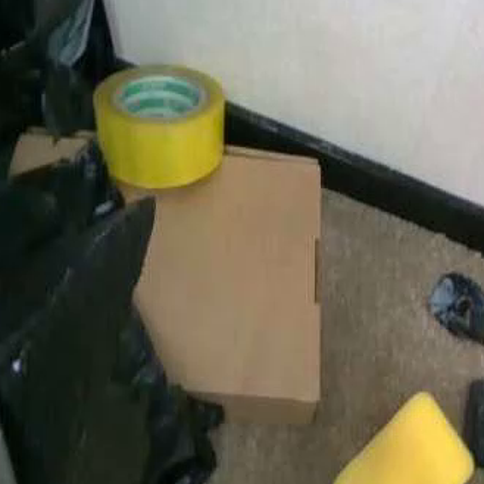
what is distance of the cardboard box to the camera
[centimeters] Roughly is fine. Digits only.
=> 43
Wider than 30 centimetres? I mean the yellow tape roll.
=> nope
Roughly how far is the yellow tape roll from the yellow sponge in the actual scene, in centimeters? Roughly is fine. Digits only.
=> 31
